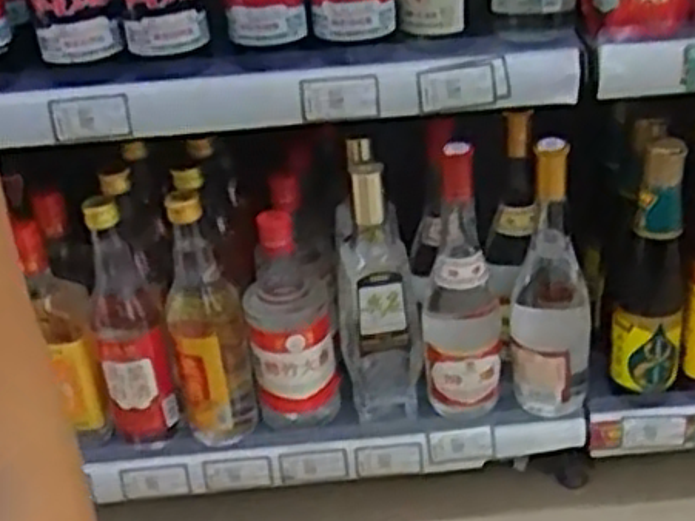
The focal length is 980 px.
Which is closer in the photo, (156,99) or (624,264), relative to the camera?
(156,99)

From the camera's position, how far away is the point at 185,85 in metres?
0.800

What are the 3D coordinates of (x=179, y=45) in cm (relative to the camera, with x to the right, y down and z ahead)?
(-13.7, -17.6, 80.4)

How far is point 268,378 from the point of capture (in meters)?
0.913

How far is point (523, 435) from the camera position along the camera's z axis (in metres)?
0.930

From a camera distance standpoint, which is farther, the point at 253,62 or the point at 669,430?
the point at 669,430

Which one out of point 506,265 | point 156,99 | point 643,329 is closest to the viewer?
point 156,99

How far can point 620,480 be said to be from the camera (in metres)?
0.999

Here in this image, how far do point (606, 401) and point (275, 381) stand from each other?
31.9 centimetres

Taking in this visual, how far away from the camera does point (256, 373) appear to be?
921mm

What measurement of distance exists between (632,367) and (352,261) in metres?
0.285

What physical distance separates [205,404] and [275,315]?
10.5cm

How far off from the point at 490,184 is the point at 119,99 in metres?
0.354

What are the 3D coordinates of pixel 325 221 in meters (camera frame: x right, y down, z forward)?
(-0.022, -0.041, 1.011)

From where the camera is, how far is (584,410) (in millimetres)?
921

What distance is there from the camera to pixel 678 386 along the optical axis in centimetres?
92.5

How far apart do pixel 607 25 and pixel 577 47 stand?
3.2 cm

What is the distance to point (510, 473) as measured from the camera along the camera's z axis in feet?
3.381

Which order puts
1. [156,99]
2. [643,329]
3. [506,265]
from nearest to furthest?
[156,99] < [643,329] < [506,265]

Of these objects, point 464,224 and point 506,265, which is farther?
point 506,265

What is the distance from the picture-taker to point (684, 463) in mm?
1016

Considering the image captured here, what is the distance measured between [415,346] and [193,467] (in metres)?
0.238

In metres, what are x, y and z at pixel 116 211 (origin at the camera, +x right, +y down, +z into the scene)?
(-0.195, -0.041, 0.833)
